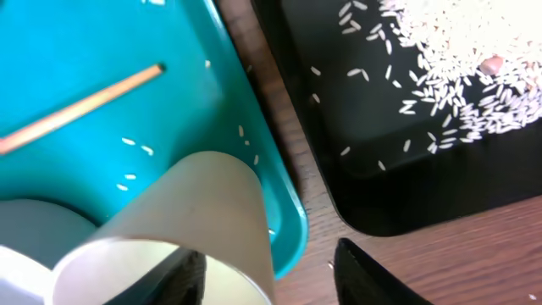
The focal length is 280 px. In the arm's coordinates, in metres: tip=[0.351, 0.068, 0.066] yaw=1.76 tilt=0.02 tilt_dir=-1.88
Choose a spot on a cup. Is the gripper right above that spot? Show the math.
Cup: at (195, 211)
Spot straight below the gripper: (268, 252)
Offset right in the picture ≈ -0.025 m
Offset up in the picture ≈ 0.014 m
Picture right, in the arm's axes = (cos(yaw), sin(yaw)) = (cos(1.76), sin(1.76)) = (-0.188, 0.982)
Picture up, in the arm's axes = (-sin(yaw), cos(yaw)) = (-0.982, -0.188)
Move = offset right × picture right + offset up × picture up = -0.025 × (-0.188, 0.982) + 0.014 × (-0.982, -0.188) = (-0.009, -0.027) m
Goal = tip + move = (0.351, 0.068) + (-0.009, -0.027) = (0.342, 0.041) m
Length of the move = √((-0.009)² + (-0.027)²) = 0.028 m
Lined up (within 0.02 m)? 0.028 ≥ 0.02, so no
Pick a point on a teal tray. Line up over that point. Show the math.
Teal tray: at (102, 42)
Spot straight below the gripper: (268, 252)
Offset right in the picture ≈ -0.082 m
Offset up in the picture ≈ 0.065 m
Picture right, in the arm's axes = (cos(yaw), sin(yaw)) = (cos(1.76), sin(1.76)) = (-0.188, 0.982)
Picture up, in the arm's axes = (-sin(yaw), cos(yaw)) = (-0.982, -0.188)
Move = offset right × picture right + offset up × picture up = -0.082 × (-0.188, 0.982) + 0.065 × (-0.982, -0.188) = (-0.048, -0.093) m
Goal = tip + move = (0.351, 0.068) + (-0.048, -0.093) = (0.303, -0.025) m
Length of the move = √((-0.048)² + (-0.093)²) = 0.105 m
Lined up before the move (within 0.02 m)? 0.105 ≥ 0.02, so no
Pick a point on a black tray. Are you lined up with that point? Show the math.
Black tray: at (406, 177)
Spot straight below the gripper: (268, 252)
Offset right in the picture ≈ 0.077 m
Offset up in the picture ≈ -0.006 m (measured parallel to the ground, though from here the point appears above the landing spot)
Picture right, in the arm's axes = (cos(yaw), sin(yaw)) = (cos(1.76), sin(1.76)) = (-0.188, 0.982)
Picture up, in the arm's axes = (-sin(yaw), cos(yaw)) = (-0.982, -0.188)
Move = offset right × picture right + offset up × picture up = 0.077 × (-0.188, 0.982) + (-0.006) × (-0.982, -0.188) = (-0.009, 0.077) m
Goal = tip + move = (0.351, 0.068) + (-0.009, 0.077) = (0.342, 0.145) m
Length of the move = √((-0.009)² + 0.077²) = 0.078 m
Lined up (within 0.02 m)? 0.078 ≥ 0.02, so no
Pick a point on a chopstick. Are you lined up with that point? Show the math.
Chopstick: at (80, 107)
Spot straight below the gripper: (268, 252)
Offset right in the picture ≈ -0.101 m
Offset up in the picture ≈ 0.034 m
Picture right, in the arm's axes = (cos(yaw), sin(yaw)) = (cos(1.76), sin(1.76)) = (-0.188, 0.982)
Picture up, in the arm's axes = (-sin(yaw), cos(yaw)) = (-0.982, -0.188)
Move = offset right × picture right + offset up × picture up = -0.101 × (-0.188, 0.982) + 0.034 × (-0.982, -0.188) = (-0.014, -0.106) m
Goal = tip + move = (0.351, 0.068) + (-0.014, -0.106) = (0.337, -0.038) m
Length of the move = √((-0.014)² + (-0.106)²) = 0.107 m
Lined up (within 0.02 m)? 0.107 ≥ 0.02, so no
